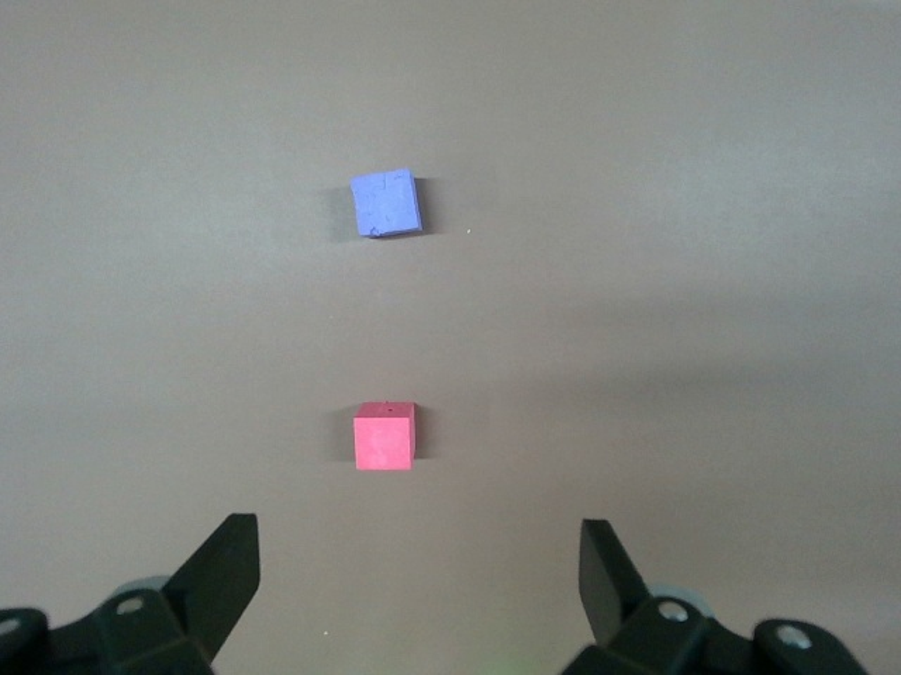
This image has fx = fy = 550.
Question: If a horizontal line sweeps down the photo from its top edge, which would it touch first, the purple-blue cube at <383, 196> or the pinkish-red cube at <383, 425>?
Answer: The purple-blue cube.

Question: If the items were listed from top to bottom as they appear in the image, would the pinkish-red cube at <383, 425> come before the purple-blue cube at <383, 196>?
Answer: No.

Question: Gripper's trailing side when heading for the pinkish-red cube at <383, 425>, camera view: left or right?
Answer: Right.

